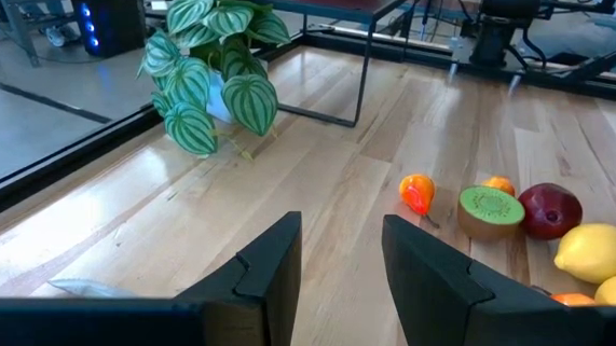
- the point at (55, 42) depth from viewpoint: 323.7 centimetres
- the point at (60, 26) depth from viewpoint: 324.5 centimetres
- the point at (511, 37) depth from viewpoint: 61.1 centimetres
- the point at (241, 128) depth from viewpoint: 42.9 centimetres
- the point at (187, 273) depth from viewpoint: 25.1 centimetres
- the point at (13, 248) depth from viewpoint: 25.9 centimetres
